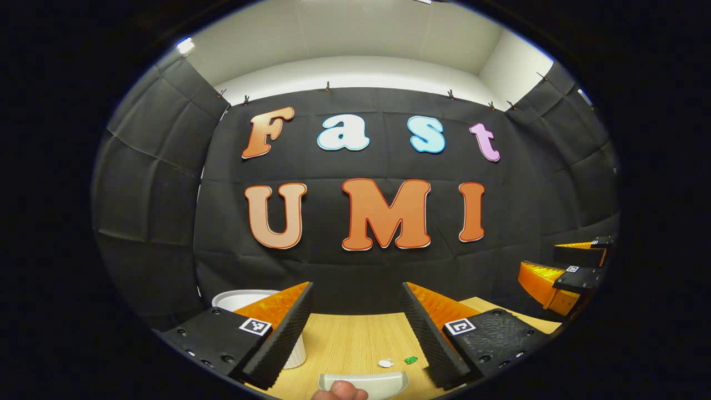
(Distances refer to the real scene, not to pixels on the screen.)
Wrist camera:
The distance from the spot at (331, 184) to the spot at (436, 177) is 0.458 meters.
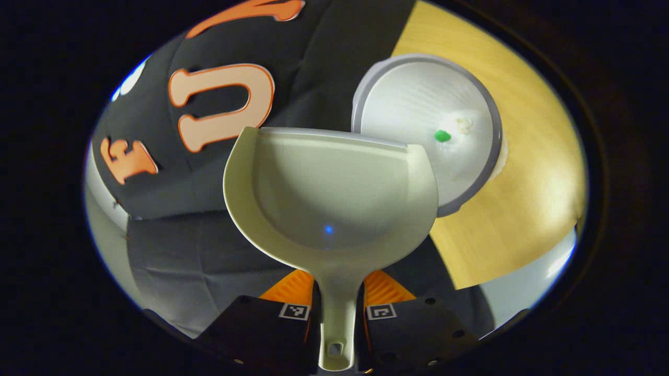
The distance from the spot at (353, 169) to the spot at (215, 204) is 0.683 meters.
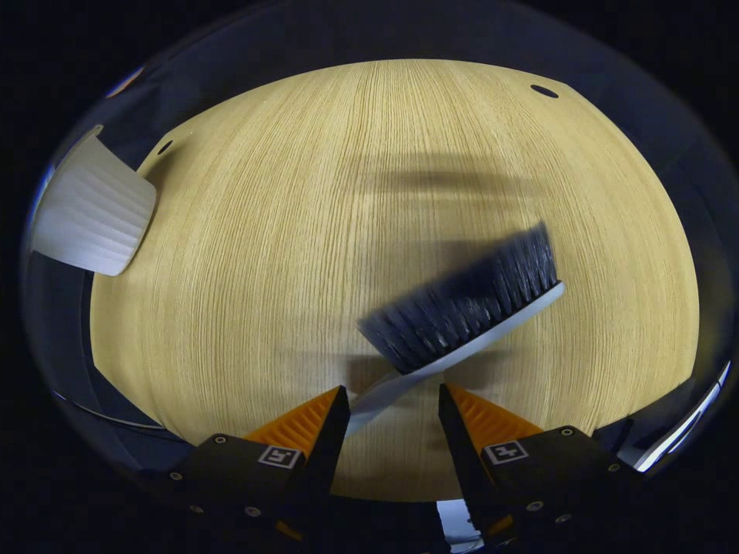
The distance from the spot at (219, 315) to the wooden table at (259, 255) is 0.077 meters.
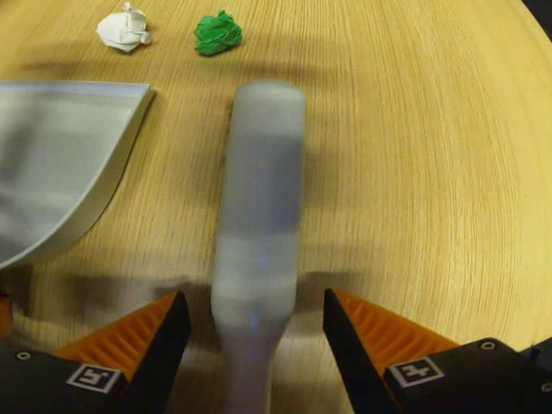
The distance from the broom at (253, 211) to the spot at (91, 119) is 0.132 meters.
